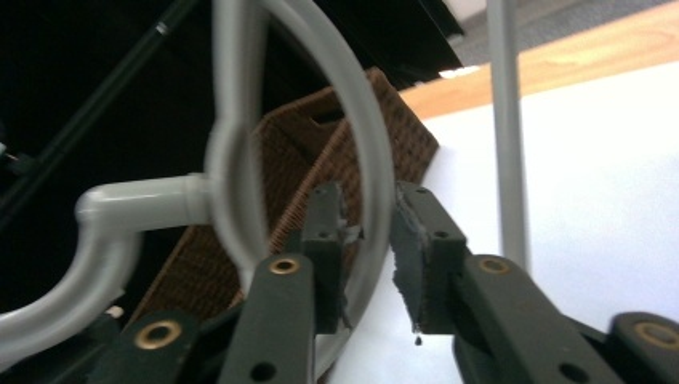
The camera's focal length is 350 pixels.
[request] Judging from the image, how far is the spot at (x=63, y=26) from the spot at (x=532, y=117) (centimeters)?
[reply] 95.4 cm.
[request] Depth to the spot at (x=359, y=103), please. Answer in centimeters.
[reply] 11.2 cm.
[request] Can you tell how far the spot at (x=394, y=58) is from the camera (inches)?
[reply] 54.6 in.
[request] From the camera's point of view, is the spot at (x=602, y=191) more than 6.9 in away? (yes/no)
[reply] Yes.
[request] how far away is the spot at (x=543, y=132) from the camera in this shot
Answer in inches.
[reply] 11.8 in.
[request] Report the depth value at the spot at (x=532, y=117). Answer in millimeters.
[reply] 318 mm.
